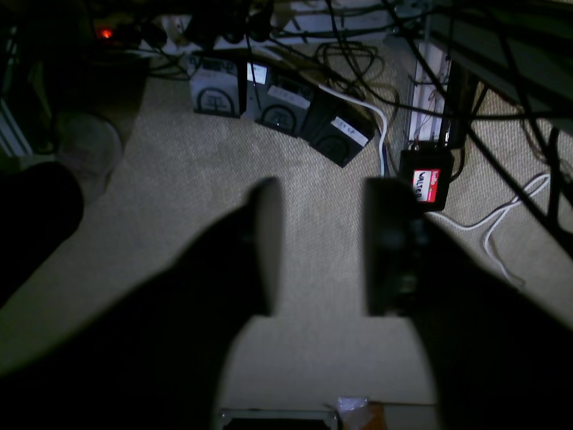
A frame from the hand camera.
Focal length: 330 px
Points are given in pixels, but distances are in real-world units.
So how far is the spot at column 182, row 43 from the spot at column 308, row 28? Roughly is fine.
around 8 in
Check: the spot at column 308, row 28 nearer than 30 in to camera?
yes
quick check: the spot at column 182, row 43 or the spot at column 526, row 234 closer to cam?
the spot at column 182, row 43
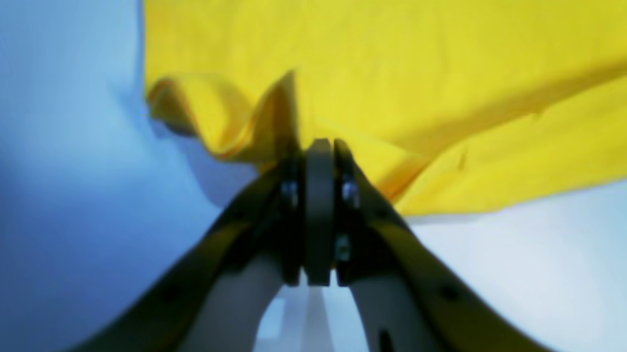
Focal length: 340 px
So how far is the spot at column 603, row 339 from the spot at column 343, row 60? Roughly is fine.
around 7 in
Check: the spot at column 72, row 246 nearer than 13 in to camera?
yes
quick check: the spot at column 109, row 217 or the spot at column 277, row 55 closer to cam?
the spot at column 109, row 217
